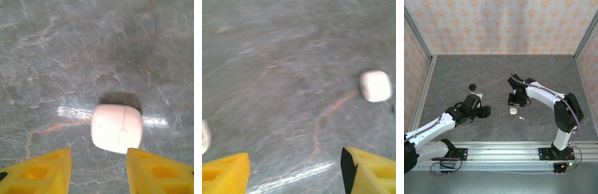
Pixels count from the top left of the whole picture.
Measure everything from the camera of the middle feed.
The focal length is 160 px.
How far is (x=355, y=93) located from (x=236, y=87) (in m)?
0.167

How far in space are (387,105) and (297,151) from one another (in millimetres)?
170

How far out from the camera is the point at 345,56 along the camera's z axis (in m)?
0.243

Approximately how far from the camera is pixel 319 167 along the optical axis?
0.670ft

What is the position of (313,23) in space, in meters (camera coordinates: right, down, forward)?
(0.020, -0.106, 0.228)

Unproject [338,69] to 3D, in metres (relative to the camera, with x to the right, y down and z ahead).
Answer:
(0.058, -0.040, 0.235)

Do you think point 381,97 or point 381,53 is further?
point 381,53

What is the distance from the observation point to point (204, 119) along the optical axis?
0.162m

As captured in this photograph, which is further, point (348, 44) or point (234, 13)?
point (348, 44)

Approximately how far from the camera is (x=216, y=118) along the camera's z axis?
0.166 meters

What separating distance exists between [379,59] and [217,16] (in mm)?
248

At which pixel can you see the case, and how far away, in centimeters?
(375, 85), 23.0 centimeters

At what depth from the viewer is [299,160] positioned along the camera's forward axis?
19.5 cm

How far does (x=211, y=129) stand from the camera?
0.163m

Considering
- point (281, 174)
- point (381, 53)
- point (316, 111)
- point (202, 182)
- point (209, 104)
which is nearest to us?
point (202, 182)

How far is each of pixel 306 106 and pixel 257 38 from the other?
0.106 meters

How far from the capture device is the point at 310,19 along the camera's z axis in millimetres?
227

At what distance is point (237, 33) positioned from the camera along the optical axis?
186 mm
